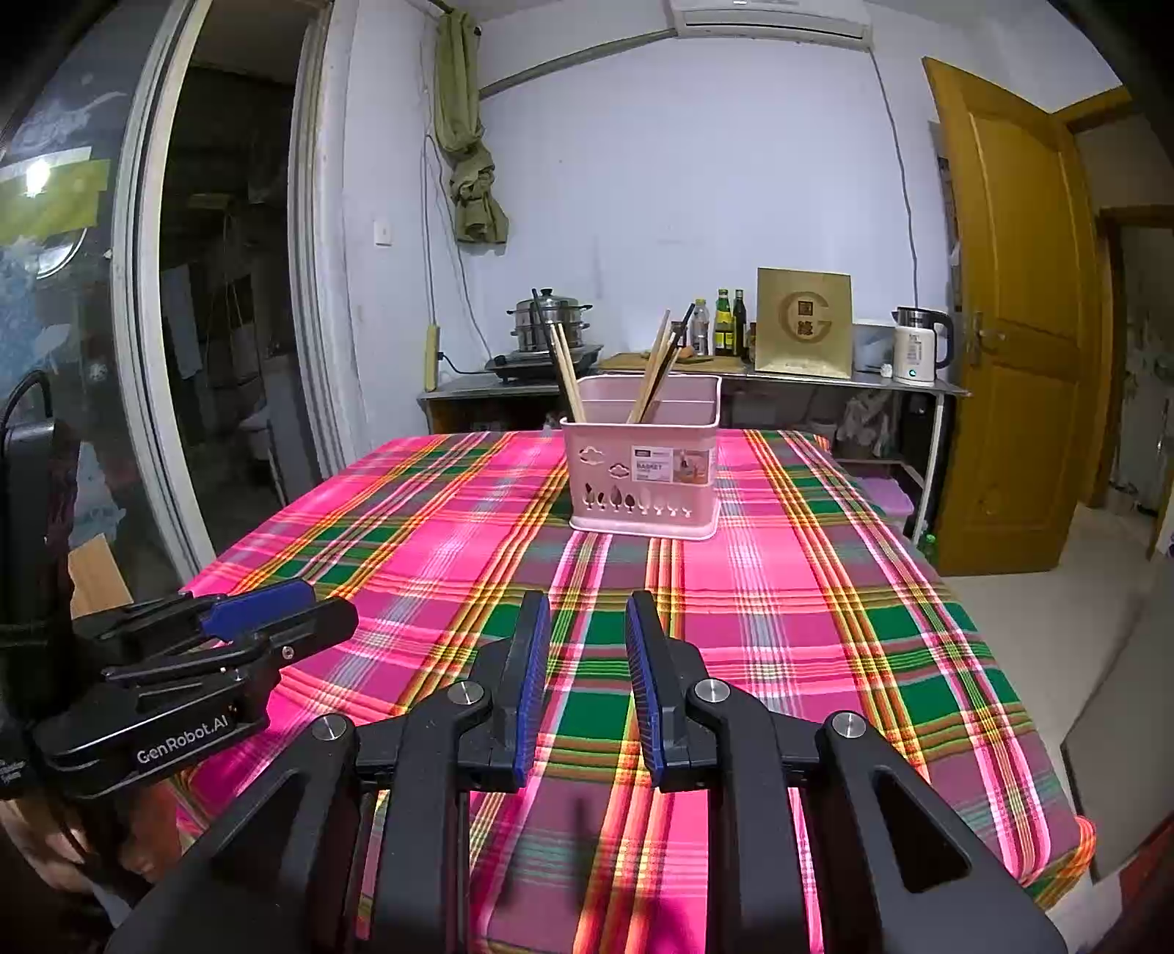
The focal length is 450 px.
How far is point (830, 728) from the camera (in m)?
0.063
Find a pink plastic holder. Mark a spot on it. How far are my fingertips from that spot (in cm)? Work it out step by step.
Where the fingertips would meet: at (587, 616), depth: about 12.9 cm
Pink plastic holder: at (637, 478), depth: about 41.0 cm
Forward = object depth - fingertip depth = 41.0 - 12.9 = 28.1 cm
Right of the fingertips: about 4.8 cm
Down from the fingertips: about -4.9 cm
Distance = sqrt(forward^2 + right^2 + down^2) = sqrt(28.1^2 + 4.8^2 + (-4.9)^2) = 28.9 cm
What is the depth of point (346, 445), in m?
1.278
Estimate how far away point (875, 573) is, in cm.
31.8
